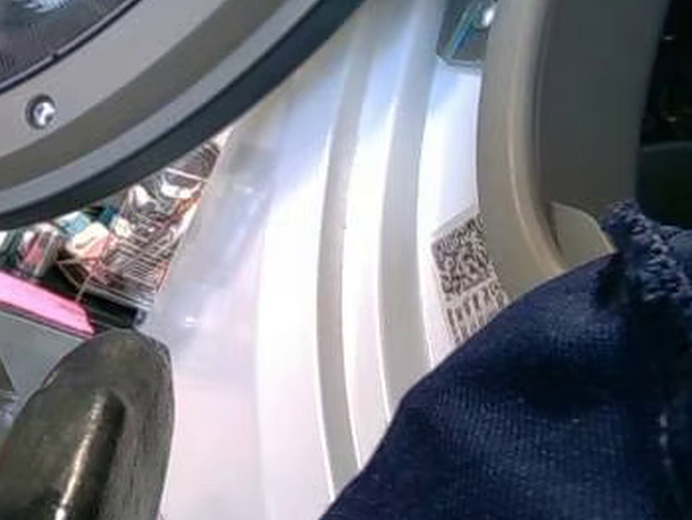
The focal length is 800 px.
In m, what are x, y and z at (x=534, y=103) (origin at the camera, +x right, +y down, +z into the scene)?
(0.049, -0.041, 0.221)

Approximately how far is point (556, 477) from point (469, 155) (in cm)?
16.8

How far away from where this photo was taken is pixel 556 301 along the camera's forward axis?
9.1 cm

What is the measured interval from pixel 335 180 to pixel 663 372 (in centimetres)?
17.2

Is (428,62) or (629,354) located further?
(428,62)

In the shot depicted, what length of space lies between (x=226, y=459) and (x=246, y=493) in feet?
0.05

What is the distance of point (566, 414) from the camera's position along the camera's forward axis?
0.265ft

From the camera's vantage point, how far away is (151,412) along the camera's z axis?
3.24 inches

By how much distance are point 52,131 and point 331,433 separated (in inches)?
5.04

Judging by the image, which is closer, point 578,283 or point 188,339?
point 578,283

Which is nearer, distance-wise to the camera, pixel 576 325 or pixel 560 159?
pixel 576 325

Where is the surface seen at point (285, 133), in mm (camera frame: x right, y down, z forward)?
(-20, -41, 259)

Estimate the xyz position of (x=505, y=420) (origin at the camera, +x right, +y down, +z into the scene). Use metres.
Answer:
(0.016, 0.017, 0.083)

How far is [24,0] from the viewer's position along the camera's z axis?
0.25 metres

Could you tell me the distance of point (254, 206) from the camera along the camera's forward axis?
25.5 centimetres

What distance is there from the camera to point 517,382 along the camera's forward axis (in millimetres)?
85

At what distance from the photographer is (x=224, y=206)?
0.881 feet

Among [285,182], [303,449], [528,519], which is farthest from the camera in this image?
[285,182]

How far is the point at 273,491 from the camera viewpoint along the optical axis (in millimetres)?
201

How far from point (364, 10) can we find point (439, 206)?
0.07 metres

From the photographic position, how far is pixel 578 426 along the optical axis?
79mm

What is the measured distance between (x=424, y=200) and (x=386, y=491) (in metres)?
0.16

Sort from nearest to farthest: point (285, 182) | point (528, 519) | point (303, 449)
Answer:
1. point (528, 519)
2. point (303, 449)
3. point (285, 182)
